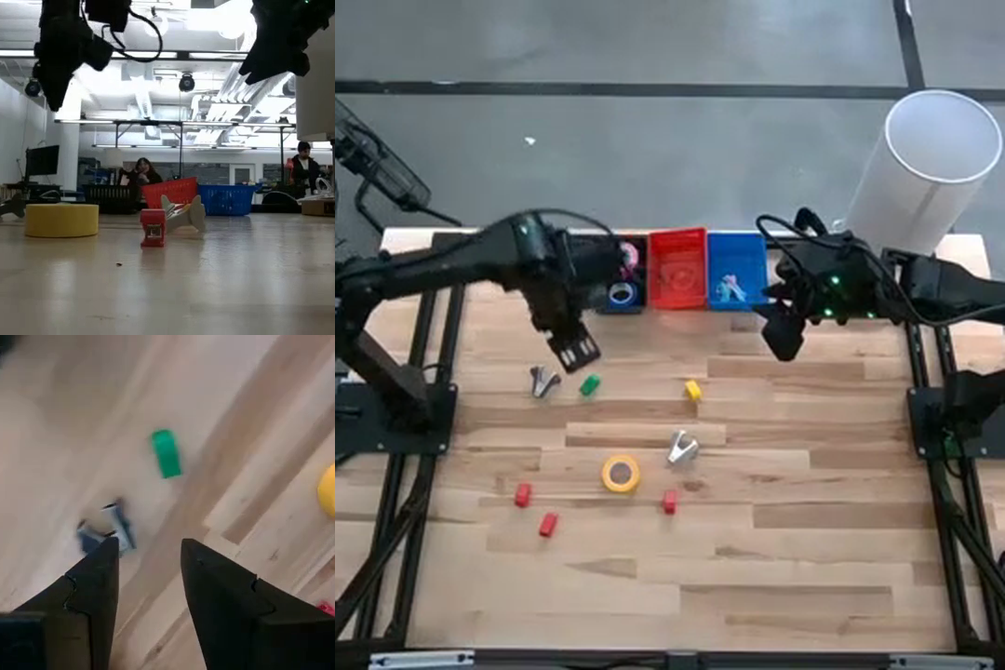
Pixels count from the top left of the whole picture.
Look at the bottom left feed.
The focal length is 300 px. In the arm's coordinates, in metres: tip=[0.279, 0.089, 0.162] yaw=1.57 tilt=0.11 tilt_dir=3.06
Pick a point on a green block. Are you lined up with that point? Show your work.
Green block: at (165, 453)
Going straight down, the gripper lands at: (134, 482)
Offset right in the image ≈ 0.025 m
Offset up in the image ≈ 0.027 m
Image right, in the arm's axes = (cos(yaw), sin(yaw)) = (cos(1.57), sin(1.57)) = (0.001, 1.000)
Image up, in the arm's axes = (-sin(yaw), cos(yaw)) = (-1.000, 0.001)
Move = offset right · image right + offset up · image up = 0.025 · (0.001, 1.000) + 0.027 · (-1.000, 0.001) = (-0.027, 0.025) m
Goal = tip + move = (0.279, 0.089) + (-0.027, 0.025) = (0.252, 0.114) m
Length of the move = √((-0.027)² + 0.025²) = 0.037 m
Lined up (within 0.02 m)? 0.037 ≥ 0.02, so no
